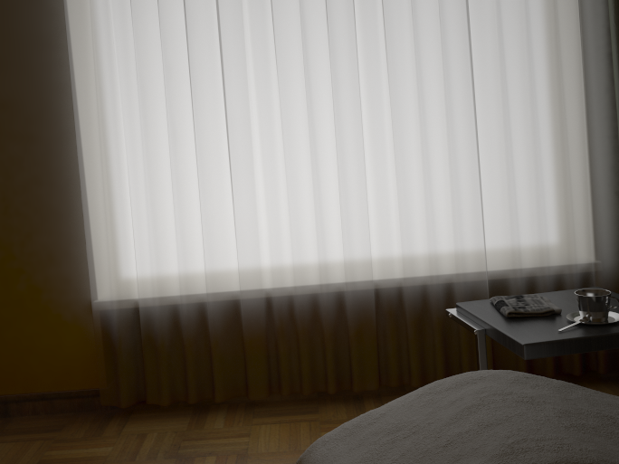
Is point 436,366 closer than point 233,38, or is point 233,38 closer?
point 233,38

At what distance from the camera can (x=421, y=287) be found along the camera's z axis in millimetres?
3312

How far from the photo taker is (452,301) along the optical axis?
10.9 feet

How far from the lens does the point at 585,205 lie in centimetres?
329

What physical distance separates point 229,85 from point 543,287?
1494mm

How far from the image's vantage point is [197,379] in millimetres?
3326

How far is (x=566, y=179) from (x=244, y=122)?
4.24 ft

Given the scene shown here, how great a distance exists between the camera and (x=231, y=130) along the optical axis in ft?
10.4

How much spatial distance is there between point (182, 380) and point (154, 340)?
0.69 ft

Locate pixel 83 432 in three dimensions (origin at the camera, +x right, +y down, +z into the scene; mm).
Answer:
(-900, 799, 3195)

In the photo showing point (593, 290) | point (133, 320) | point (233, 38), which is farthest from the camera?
point (133, 320)

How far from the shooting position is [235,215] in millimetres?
3222

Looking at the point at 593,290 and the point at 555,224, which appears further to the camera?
the point at 555,224

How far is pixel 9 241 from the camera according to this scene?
10.9 ft

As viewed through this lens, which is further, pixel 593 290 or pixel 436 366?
pixel 436 366

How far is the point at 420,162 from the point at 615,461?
6.06ft

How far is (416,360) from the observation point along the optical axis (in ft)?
10.9

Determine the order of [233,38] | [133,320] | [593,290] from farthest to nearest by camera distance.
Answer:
[133,320] > [233,38] > [593,290]

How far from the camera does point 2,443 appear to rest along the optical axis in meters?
3.14

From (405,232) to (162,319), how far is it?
3.45 feet

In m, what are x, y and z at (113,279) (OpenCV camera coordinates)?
(-0.80, 0.20, 3.24)

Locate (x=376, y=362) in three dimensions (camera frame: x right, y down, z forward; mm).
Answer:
(268, 527, 3321)

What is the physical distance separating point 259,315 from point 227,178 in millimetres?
572
